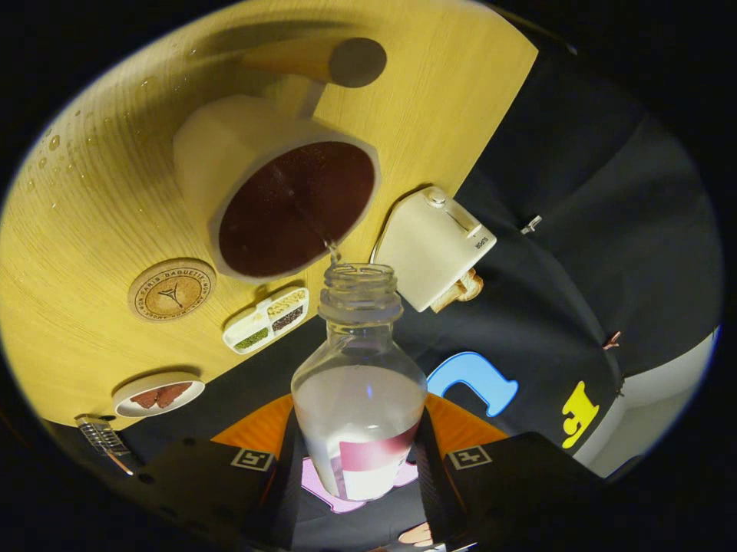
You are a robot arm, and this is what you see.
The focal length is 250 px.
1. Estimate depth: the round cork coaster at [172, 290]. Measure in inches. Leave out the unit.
7.3
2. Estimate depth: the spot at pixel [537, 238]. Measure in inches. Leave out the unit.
33.5
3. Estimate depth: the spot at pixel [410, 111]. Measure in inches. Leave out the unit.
9.3
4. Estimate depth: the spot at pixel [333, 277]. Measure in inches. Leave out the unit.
3.8
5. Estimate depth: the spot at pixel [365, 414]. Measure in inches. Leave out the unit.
3.3
